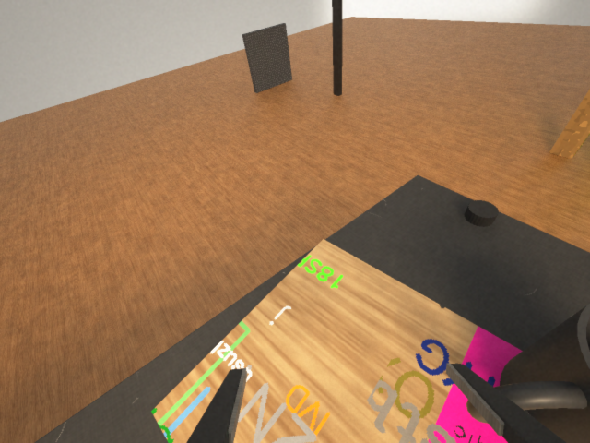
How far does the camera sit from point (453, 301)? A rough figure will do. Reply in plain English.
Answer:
Its depth is about 22 cm.
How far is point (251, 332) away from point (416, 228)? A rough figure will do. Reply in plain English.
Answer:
Roughly 20 cm in a straight line.
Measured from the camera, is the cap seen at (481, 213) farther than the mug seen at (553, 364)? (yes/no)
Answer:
Yes.
